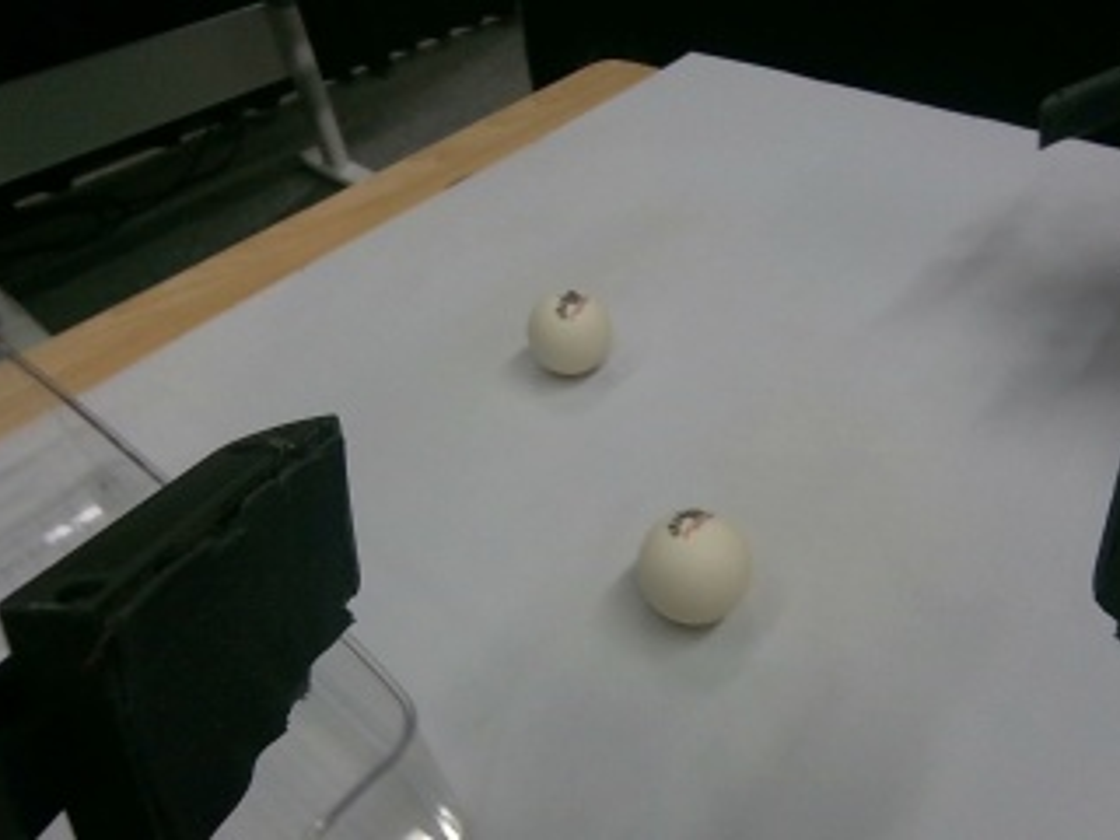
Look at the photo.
1. What's the minimum gripper opening that fits around the white ping-pong ball @ (x=694, y=568)?
A: 1.6 cm B: 3.9 cm C: 2.4 cm
B: 3.9 cm
